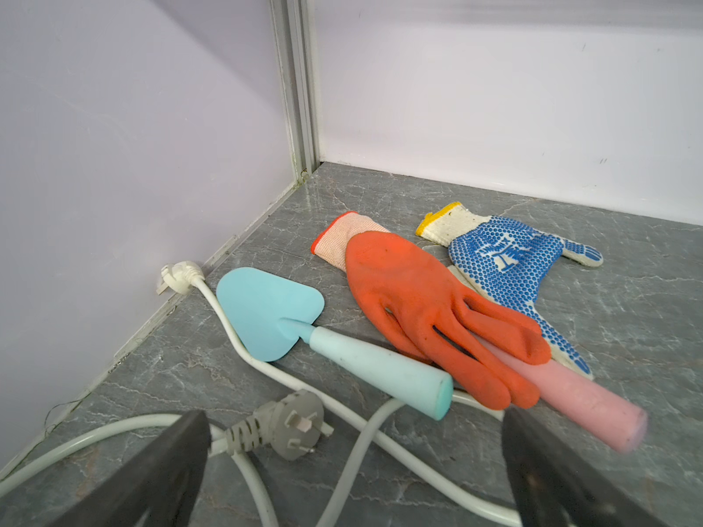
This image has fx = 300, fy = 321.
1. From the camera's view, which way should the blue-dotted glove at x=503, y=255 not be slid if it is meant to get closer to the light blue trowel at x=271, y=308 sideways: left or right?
right
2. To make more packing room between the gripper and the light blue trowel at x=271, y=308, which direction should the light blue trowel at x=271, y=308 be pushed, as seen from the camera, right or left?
left
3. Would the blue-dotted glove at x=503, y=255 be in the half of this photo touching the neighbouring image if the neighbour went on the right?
yes
